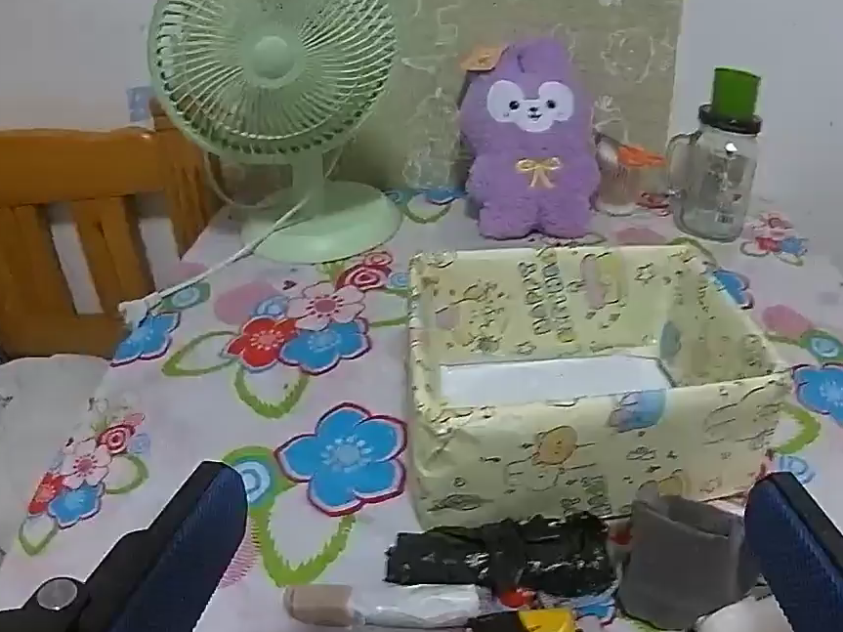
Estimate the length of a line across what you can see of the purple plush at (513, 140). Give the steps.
True span ≈ 13.3 cm
Endpoints: (468, 144), (593, 135)
Span in the image = √((593 - 468)² + (144 - 135)²) = 125 px
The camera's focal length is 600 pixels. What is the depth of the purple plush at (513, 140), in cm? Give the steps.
Distance = focal length × true span / span in the image = 600 × 13.3 / 125 = 63.8 cm
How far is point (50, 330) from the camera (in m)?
0.766
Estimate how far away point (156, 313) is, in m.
0.488
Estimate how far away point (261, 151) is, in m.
0.488
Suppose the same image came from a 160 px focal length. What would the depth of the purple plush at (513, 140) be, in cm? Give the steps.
Distance = focal length × true span / span in the image = 160 × 13.3 / 125 = 17.0 cm
